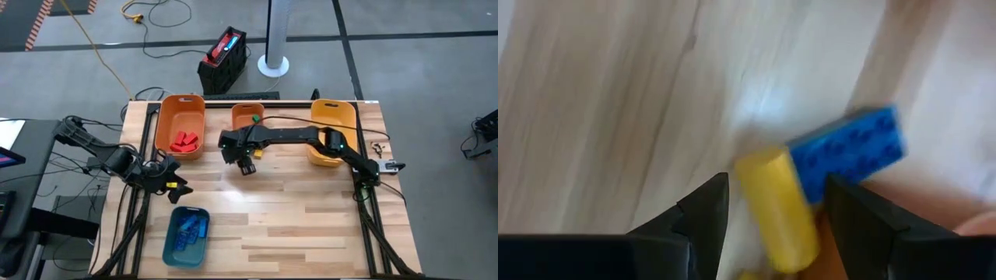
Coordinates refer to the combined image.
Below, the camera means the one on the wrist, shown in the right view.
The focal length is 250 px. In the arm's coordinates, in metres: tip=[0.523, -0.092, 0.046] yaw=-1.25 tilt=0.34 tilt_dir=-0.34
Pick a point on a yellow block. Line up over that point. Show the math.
Yellow block: at (776, 210)
Where the gripper would land: (765, 177)
Offset right in the image ≈ 0.006 m
Offset up in the image ≈ -0.017 m
Image right, in the arm's axes = (cos(yaw), sin(yaw)) = (cos(-1.25), sin(-1.25)) = (0.315, -0.949)
Image up, in the arm's axes = (-sin(yaw), cos(yaw)) = (0.949, 0.315)
Move = offset right * image right + offset up * image up = 0.006 * (0.315, -0.949) + (-0.017) * (0.949, 0.315) = (-0.014, -0.011) m
Goal = tip + move = (0.523, -0.092) + (-0.014, -0.011) = (0.509, -0.103) m
Distance to move = sqrt((-0.014)^2 + (-0.011)^2) = 0.018 m
Lined up before the move (within 0.02 m)? 0.018 < 0.02, so yes
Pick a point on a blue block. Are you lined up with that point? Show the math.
Blue block: at (852, 152)
Where the gripper would land: (765, 177)
Offset right in the image ≈ 0.049 m
Offset up in the image ≈ 0.011 m
Image right, in the arm's axes = (cos(yaw), sin(yaw)) = (cos(-1.25), sin(-1.25)) = (0.315, -0.949)
Image up, in the arm's axes = (-sin(yaw), cos(yaw)) = (0.949, 0.315)
Move = offset right * image right + offset up * image up = 0.049 * (0.315, -0.949) + 0.011 * (0.949, 0.315) = (0.026, -0.043) m
Goal = tip + move = (0.523, -0.092) + (0.026, -0.043) = (0.549, -0.135) m
Distance to move = sqrt(0.026^2 + (-0.043)^2) = 0.050 m
Lined up (within 0.02 m)? 0.050 >= 0.02, so no
